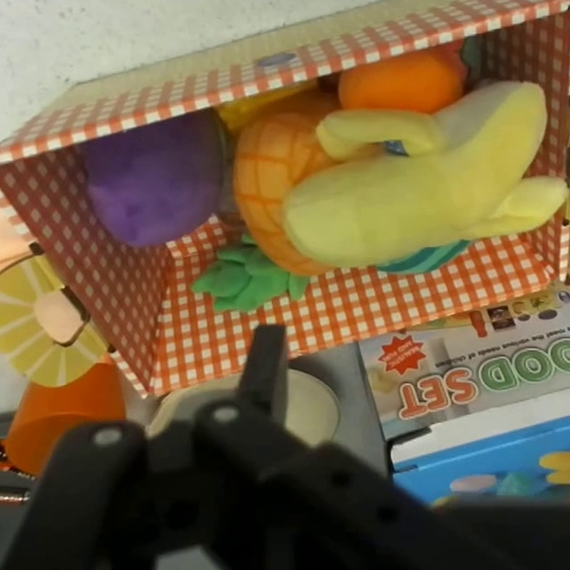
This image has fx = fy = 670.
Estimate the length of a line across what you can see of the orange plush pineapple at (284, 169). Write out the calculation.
Physical span: about 9.0 cm
Edge pixels: (280, 267), (288, 100)
Span in pixels = sqrt((288 - 280)^2 + (267 - 100)^2) = 167 px
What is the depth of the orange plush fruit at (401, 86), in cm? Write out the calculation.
Physical span: about 6.0 cm
Edge pixels: (339, 98), (465, 74)
Span in pixels = sqrt((465 - 339)^2 + (98 - 74)^2) = 128 px
Distance from the camera = focal length * physical span / span in pixels = 670 * 6.0 / 128 = 31.4 cm
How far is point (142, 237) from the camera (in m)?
0.353
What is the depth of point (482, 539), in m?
0.086
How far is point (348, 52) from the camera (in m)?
0.286
